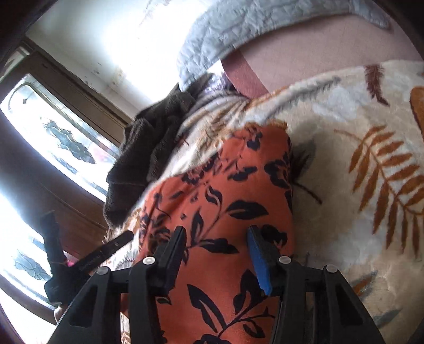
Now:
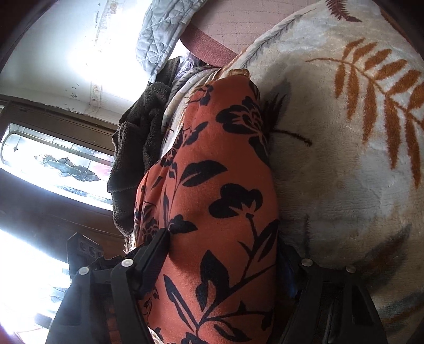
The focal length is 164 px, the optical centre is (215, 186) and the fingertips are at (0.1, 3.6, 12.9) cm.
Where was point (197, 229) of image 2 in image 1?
[239, 253]
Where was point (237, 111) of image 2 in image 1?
[279, 165]
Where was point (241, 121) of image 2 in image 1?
[281, 176]
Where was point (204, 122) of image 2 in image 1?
[253, 166]
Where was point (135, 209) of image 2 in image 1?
[144, 213]
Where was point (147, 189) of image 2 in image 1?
[163, 198]
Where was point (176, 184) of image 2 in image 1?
[221, 212]
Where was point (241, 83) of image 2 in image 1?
[283, 138]
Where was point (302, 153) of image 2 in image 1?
[313, 208]
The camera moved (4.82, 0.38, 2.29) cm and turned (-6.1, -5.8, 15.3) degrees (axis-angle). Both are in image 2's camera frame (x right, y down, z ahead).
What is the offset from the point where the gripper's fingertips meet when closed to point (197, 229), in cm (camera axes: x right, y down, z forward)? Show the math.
In image 1: (239, 253)
Lens distortion: small
Without the rotation = (239, 253) rotated by (6.1, 5.8, -15.3) degrees = (269, 224)
Disparity in x = 269 − 197 = 72 px
Pixels from centre = 269 − 215 = 54 px
Depth = (focal length × move right − pixels from centre × move ahead) / disparity = (164 × 4.82 − 54 × 2.29) / 72 = (790.48 − 123.66) / 72 = 666.82 / 72 = 9.3 cm
Right of the camera = (x − centre x) × depth / focal length = (197 − 215) × 9.3 / 164 = -1.0 cm
Down from the camera = (y − centre y) × depth / focal length = (229 − 186) × 9.3 / 164 = 2.4 cm
Offset = (right, down, depth) − fingertips = (-1.0, 2.4, 9.3) − (0.1, 3.6, 12.9) = (-1.1, -1.2, -3.6) cm
Would closing now pinch that exact spot? no
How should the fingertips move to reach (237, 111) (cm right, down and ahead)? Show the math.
In image 1: (279, 165)
Lens distortion: small
Without the rotation = (279, 165) rotated by (6.1, 5.8, -15.3) degrees = (290, 126)
Disparity in x = 290 − 237 = 53 px
Pixels from centre = 290 − 215 = 75 px
Depth = (focal length × move right − pixels from centre × move ahead) / disparity = (164 × 4.82 − 75 × 2.29) / 53 = (790.48 − 171.75) / 53 = 618.73 / 53 = 11.7 cm
Right of the camera ≈ 1.7 cm
Down from the camera ≈ -5.9 cm
Offset = (right, down, depth) − fingertips = (1.7, -5.9, 11.7) − (0.1, 3.6, 12.9) = (1.6, -9.5, -1.2) cm
Would closing now pinch that exact spot? no
